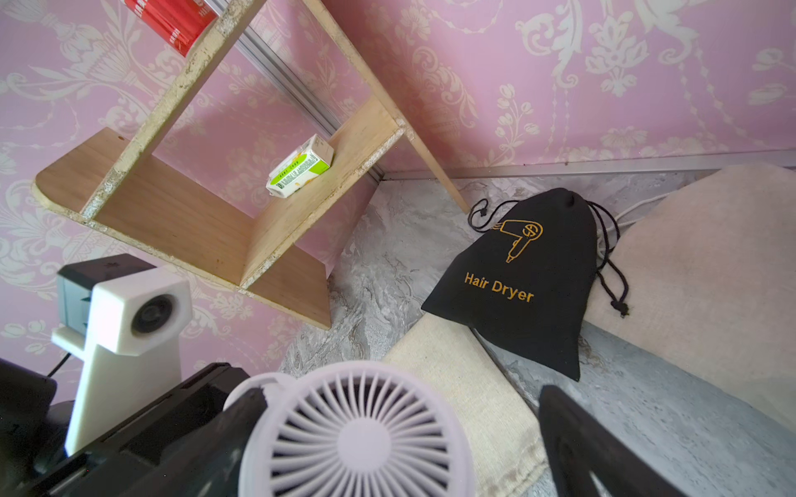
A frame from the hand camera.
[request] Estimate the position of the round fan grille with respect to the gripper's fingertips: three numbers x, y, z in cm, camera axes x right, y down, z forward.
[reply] (-1.1, 0.0, -1.5)
